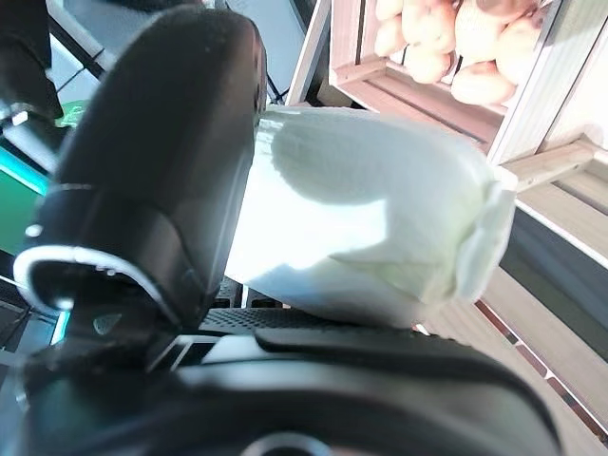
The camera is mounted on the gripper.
Prompt: What is the distance between the camera and the spot at pixel (44, 113), in cm?
Response: ~14.3 centimetres.

Prompt: What is the depth value of the spot at pixel (21, 98), in cm?
Response: ~13.7 centimetres.

Prompt: Estimate the real-world distance between the spot at pixel (21, 98) and the spot at pixel (44, 113). Measure in cm.
Response: ~1.1 centimetres.

